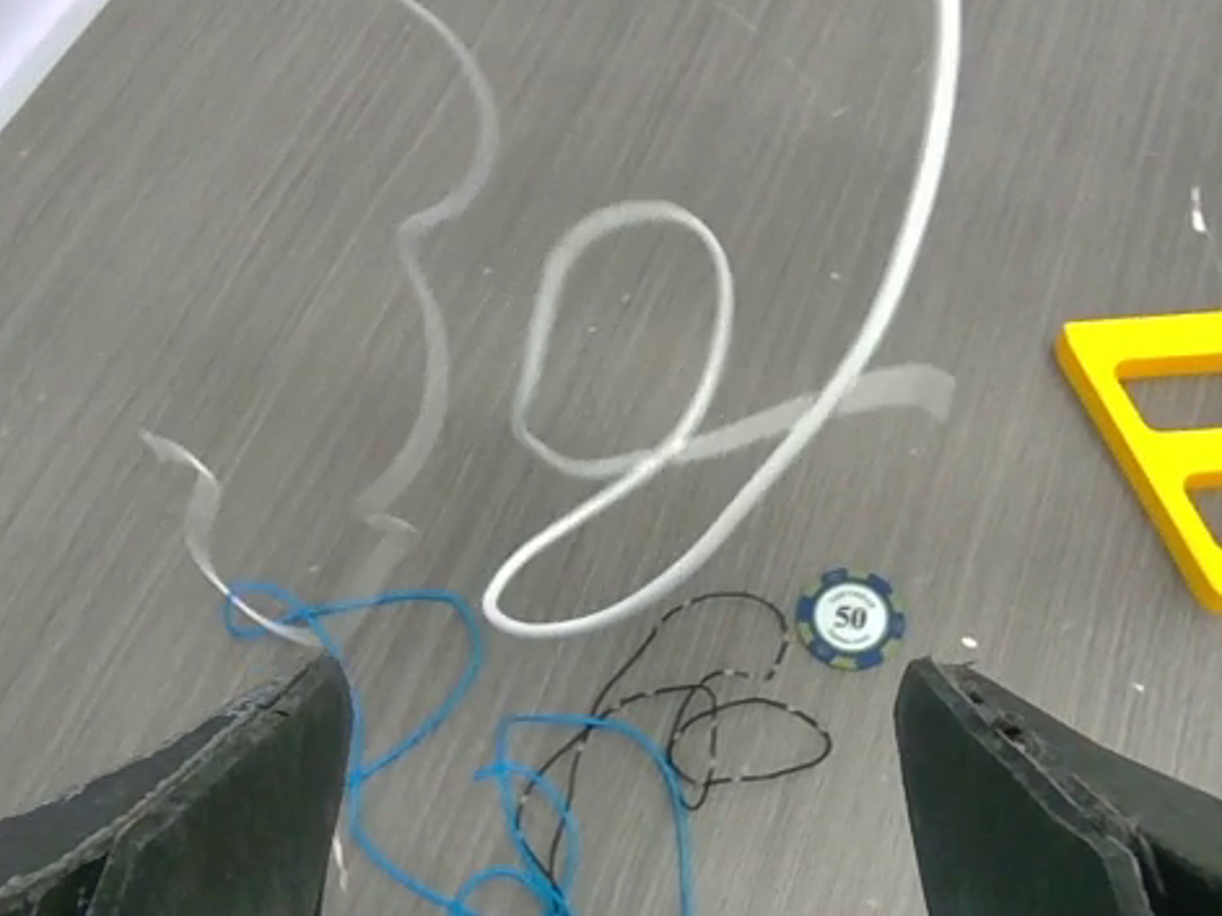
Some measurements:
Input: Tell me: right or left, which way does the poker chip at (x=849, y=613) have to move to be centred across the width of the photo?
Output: left
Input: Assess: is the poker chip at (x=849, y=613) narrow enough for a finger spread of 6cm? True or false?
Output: true
